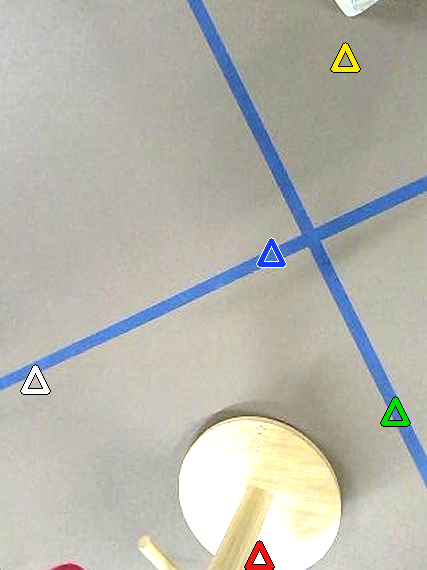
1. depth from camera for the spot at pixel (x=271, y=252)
It's about 46.9 cm away.
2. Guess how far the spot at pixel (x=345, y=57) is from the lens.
The camera is 42.7 cm from the spot at pixel (x=345, y=57).
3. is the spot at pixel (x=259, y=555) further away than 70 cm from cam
no
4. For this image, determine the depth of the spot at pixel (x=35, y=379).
About 55.0 cm from the camera.
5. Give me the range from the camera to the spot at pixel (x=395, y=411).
That's 46.5 cm.
